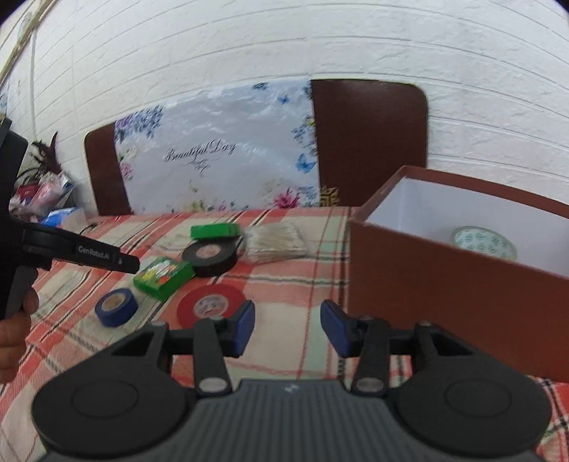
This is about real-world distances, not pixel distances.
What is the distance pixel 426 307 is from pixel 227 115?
447 mm

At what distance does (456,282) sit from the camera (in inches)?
5.81

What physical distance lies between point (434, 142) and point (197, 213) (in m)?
0.476

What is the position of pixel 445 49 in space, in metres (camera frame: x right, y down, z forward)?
(0.281, -0.358, 0.318)

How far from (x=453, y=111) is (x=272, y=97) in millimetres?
332

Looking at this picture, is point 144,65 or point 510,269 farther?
point 144,65

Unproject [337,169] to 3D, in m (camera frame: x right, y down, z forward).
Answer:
(0.082, -0.136, 0.451)

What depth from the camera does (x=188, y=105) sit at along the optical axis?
1.441ft

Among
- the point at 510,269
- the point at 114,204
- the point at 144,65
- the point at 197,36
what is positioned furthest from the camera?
the point at 114,204

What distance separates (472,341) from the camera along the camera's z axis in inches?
6.28

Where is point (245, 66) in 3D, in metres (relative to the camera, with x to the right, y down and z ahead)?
(-0.084, -0.336, 0.406)

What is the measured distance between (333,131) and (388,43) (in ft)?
0.676

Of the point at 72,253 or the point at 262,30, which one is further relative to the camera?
the point at 262,30

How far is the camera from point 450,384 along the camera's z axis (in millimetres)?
50

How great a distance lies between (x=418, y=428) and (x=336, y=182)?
45.3cm

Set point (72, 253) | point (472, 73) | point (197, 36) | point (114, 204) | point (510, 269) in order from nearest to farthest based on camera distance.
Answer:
point (510, 269) < point (72, 253) < point (472, 73) < point (197, 36) < point (114, 204)

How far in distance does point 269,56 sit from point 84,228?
0.593 m

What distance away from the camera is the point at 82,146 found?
21.27 inches

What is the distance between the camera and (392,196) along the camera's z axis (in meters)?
0.262

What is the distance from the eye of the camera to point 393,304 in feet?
0.628

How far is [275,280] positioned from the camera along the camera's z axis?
11.68 inches

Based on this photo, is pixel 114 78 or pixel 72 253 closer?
pixel 72 253

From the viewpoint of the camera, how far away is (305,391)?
0.179ft
